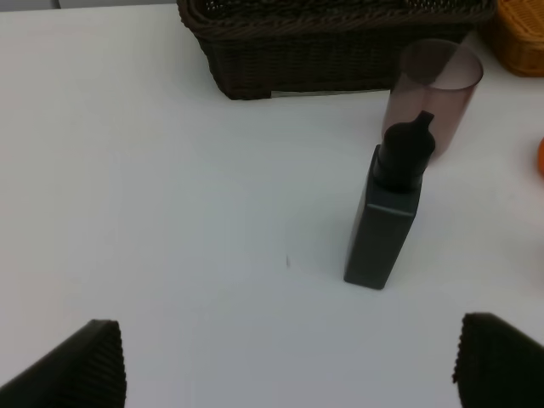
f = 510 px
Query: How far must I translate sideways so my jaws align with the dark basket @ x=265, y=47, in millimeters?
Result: Best guess: 11 mm left.
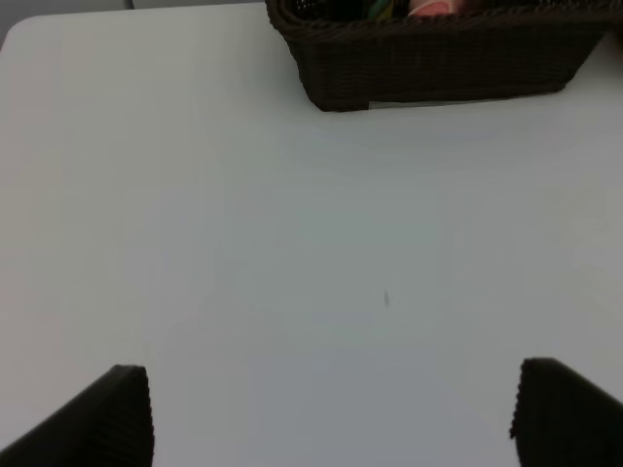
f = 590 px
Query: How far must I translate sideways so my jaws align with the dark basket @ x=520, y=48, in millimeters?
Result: Best guess: 161 mm right.
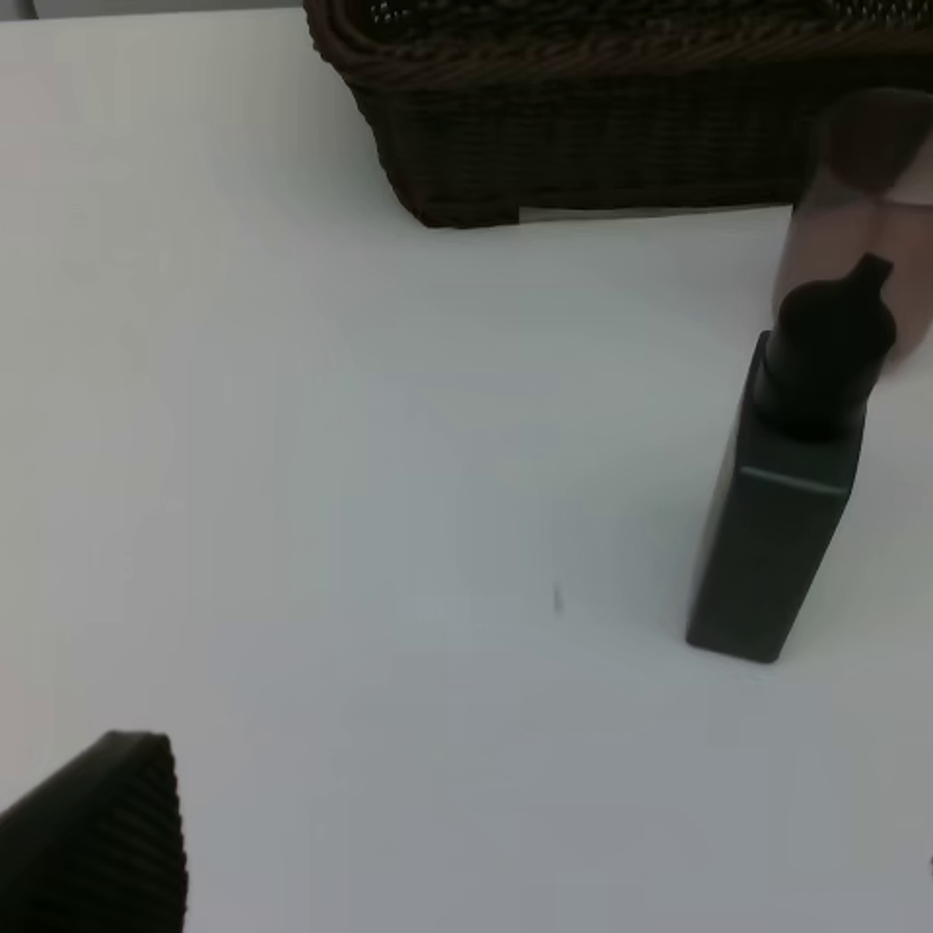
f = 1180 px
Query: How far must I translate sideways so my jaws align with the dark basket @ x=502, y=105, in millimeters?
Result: Best guess: 13 mm left.
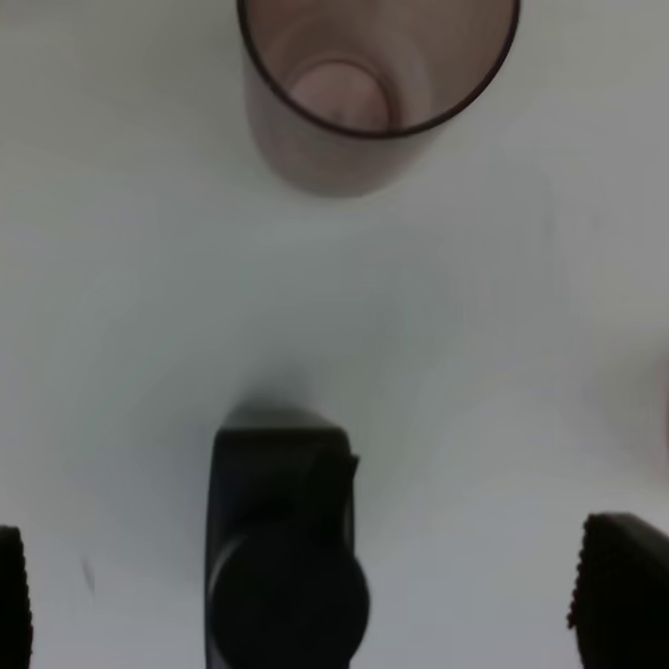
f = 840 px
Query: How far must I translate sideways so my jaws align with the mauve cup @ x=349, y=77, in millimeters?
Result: Best guess: 20 mm right.
